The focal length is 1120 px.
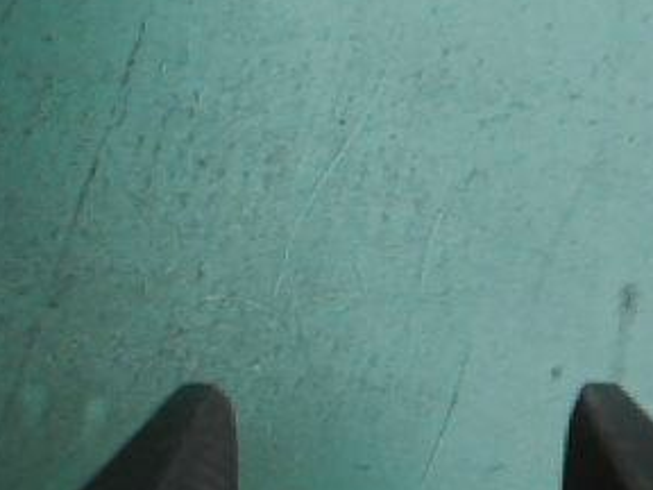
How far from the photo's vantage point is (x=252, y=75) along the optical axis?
0.405 meters

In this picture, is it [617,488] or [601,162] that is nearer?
[617,488]

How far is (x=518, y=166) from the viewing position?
398 millimetres

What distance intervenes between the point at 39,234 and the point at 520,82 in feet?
0.586

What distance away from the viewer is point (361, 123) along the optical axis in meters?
0.401

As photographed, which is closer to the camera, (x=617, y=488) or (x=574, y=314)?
(x=617, y=488)

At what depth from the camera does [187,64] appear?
405 millimetres

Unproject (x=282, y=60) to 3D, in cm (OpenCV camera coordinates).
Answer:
(-1.6, -6.7, 40.6)

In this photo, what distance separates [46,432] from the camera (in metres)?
0.380

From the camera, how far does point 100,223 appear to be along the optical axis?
39.3 centimetres

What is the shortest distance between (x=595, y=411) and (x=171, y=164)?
301 mm

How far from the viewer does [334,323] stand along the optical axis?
1.268 feet

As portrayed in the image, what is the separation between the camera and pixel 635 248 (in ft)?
1.286

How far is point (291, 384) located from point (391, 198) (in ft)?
0.240

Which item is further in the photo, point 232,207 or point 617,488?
point 232,207

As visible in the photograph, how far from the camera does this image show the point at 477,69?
406mm

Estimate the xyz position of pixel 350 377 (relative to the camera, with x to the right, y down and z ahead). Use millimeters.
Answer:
(8, 45, 383)

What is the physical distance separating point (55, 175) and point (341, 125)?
10.1 centimetres

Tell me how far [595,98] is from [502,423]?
12.2 cm

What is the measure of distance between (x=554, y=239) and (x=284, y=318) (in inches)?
3.88

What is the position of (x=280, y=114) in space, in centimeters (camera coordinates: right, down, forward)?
(-1.7, -4.7, 40.2)
